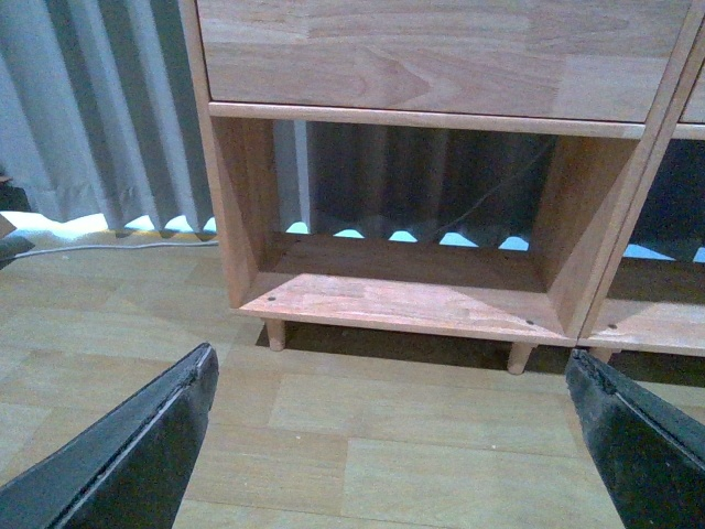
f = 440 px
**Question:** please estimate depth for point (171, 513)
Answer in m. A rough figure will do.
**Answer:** From where the picture was taken, point (171, 513) is about 0.08 metres away.

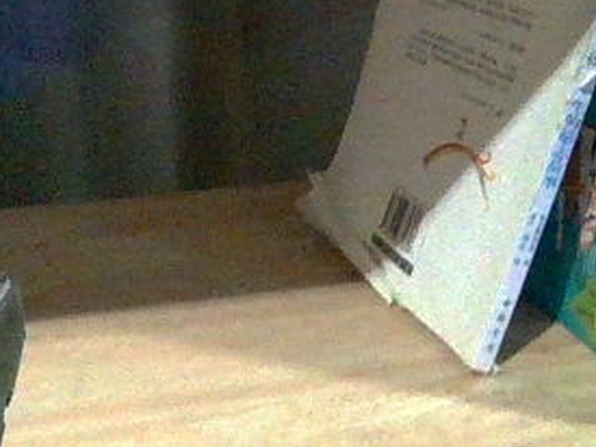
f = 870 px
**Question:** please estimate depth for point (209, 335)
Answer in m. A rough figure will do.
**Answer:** From where the picture was taken, point (209, 335) is about 0.36 metres away.

